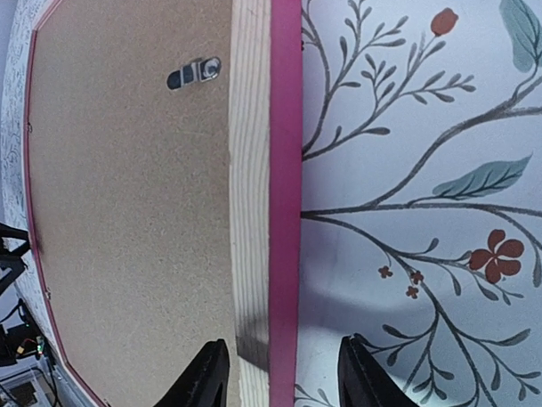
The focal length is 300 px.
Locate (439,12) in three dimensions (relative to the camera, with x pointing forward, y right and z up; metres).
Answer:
(0.066, 0.048, 0.055)

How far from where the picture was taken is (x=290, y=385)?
108 millimetres

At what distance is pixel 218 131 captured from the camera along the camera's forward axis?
0.338 feet

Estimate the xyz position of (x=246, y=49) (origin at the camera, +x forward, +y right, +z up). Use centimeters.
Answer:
(8.0, -0.7, 4.4)

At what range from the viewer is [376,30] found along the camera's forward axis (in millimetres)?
77

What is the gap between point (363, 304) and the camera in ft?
0.302

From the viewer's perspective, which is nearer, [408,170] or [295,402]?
[408,170]

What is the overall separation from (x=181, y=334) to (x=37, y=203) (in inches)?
9.11

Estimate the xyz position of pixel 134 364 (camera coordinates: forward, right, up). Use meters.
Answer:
(0.170, -0.091, -0.107)

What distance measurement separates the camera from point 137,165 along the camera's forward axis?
0.132 m

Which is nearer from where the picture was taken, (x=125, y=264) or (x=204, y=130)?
(x=204, y=130)

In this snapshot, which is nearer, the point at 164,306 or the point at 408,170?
the point at 408,170

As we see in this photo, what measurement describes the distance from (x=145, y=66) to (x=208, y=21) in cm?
4.2

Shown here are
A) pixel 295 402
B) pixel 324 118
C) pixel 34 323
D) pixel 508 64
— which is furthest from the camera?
pixel 34 323

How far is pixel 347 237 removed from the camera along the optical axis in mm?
92

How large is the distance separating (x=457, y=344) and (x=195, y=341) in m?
0.108

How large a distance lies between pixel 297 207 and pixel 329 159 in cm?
1.8

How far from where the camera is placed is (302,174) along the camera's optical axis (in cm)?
9.8

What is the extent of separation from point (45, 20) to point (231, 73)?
0.307 m

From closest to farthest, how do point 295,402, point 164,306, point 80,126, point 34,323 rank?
point 295,402 < point 164,306 < point 80,126 < point 34,323

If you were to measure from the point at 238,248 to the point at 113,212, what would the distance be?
97 mm

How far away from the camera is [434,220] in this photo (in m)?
0.077

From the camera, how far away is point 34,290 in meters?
0.387
